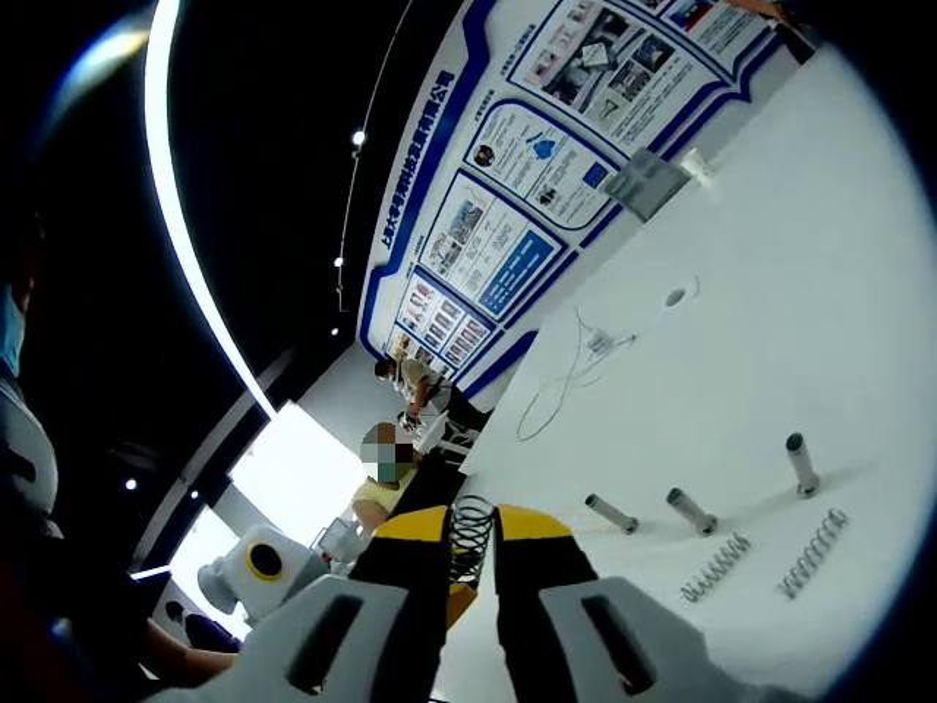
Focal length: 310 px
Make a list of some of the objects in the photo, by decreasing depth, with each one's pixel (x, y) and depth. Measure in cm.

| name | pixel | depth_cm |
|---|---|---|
| white cable | [688, 292] | 37.2 |
| metal cylinder | [628, 525] | 21.2 |
| metal cylinder | [706, 523] | 14.1 |

